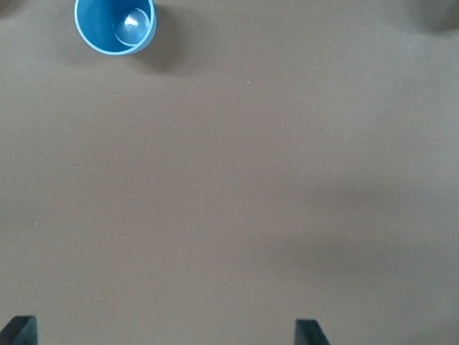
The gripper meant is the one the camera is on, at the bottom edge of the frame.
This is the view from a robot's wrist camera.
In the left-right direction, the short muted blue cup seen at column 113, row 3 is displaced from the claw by 8.4 cm to the left.
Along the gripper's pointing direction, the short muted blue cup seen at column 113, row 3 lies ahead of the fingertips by 36.8 cm.
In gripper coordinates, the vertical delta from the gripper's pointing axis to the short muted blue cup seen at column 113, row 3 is 21.0 cm up.
